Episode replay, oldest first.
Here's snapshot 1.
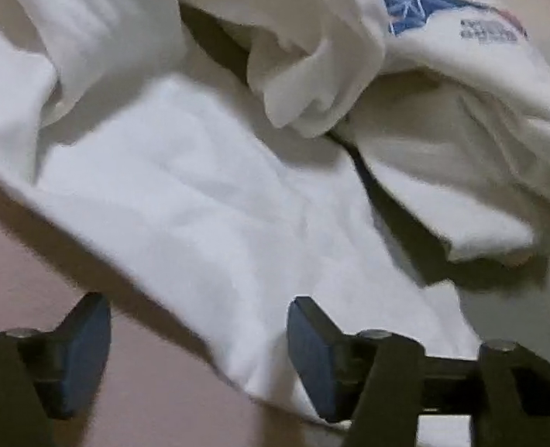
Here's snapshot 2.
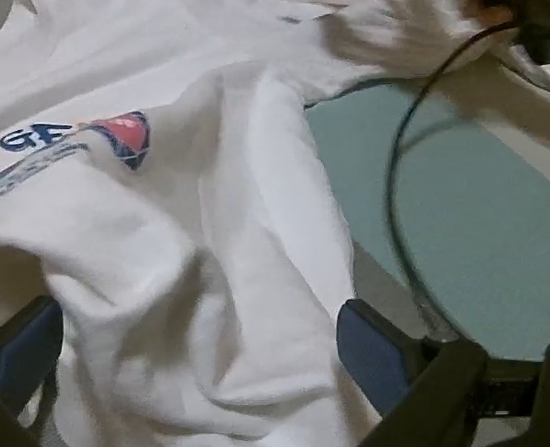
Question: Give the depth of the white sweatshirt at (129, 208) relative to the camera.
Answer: The depth is 6.5 in.

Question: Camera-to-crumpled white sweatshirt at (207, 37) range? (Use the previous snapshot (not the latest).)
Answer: Around 9.5 in.

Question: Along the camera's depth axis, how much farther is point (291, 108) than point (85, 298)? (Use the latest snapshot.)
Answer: Something like 8.9 in.

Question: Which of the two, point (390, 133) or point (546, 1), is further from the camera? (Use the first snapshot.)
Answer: I'd go with point (546, 1).

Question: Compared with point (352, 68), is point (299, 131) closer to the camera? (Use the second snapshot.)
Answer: yes

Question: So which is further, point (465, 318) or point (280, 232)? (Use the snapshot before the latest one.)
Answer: Point (465, 318).

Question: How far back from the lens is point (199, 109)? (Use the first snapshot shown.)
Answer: About 8.3 in from the camera.

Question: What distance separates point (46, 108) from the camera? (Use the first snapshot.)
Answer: 6.4 in, roughly.

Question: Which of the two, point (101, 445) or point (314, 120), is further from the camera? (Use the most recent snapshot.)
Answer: That's point (314, 120).

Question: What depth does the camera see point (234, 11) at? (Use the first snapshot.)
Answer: The camera is 8.2 in from point (234, 11).

